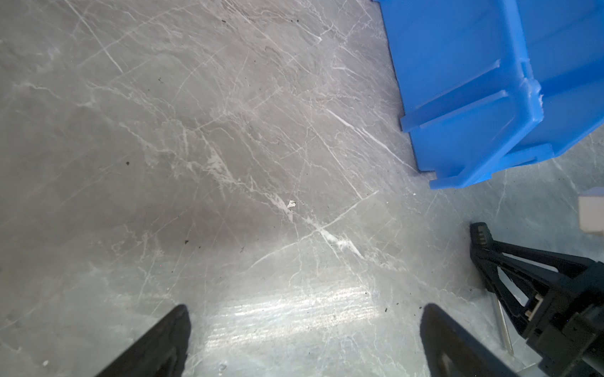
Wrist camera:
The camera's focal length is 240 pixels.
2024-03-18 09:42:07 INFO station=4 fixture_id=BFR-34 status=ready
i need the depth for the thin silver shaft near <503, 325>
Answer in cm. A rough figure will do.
27
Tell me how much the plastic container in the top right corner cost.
The photo can't show what the container cost, so I can't tell.
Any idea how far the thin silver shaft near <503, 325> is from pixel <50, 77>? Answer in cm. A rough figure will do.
47
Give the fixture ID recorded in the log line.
BFR-34
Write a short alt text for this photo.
A wrist-camera view of a grey marbled surface with a blue plastic bin at the top right and black gripper parts along the edges.
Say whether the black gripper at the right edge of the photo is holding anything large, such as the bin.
No, it isn't holding the bin or anything else large.
